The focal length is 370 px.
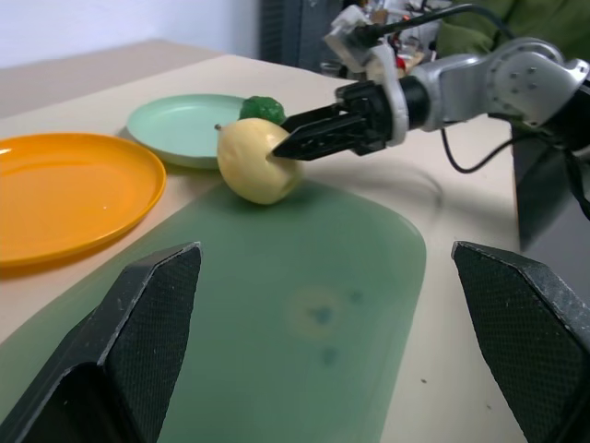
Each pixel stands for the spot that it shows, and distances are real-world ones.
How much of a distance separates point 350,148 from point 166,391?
10.28 inches

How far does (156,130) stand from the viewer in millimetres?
439

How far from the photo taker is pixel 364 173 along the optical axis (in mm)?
410

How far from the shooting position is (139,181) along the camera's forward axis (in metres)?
0.345

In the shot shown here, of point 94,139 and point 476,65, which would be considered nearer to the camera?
point 476,65

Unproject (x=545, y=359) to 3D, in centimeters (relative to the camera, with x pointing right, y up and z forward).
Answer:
(4.6, -2.5, 6.5)

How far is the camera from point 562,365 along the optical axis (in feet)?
0.201

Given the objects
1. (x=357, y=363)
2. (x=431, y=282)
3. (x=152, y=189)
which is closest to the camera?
(x=357, y=363)

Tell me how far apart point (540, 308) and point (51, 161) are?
1.378ft

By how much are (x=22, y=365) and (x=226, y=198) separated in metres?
0.198

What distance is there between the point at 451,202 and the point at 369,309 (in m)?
0.191

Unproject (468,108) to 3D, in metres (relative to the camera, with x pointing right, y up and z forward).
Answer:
(0.153, 0.102, 0.316)

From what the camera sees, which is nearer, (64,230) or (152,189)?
(64,230)

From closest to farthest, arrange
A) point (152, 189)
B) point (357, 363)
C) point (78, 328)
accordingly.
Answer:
1. point (78, 328)
2. point (357, 363)
3. point (152, 189)

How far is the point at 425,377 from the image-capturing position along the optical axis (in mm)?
216

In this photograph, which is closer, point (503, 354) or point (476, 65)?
point (503, 354)

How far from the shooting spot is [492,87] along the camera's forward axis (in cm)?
30.1

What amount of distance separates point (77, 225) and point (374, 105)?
260mm

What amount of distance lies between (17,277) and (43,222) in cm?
5.8

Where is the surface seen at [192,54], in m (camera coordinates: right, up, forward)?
(-0.229, 0.377, 0.801)

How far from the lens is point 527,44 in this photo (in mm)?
281

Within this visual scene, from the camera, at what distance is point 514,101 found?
0.972ft

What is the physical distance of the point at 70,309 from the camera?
0.743 ft
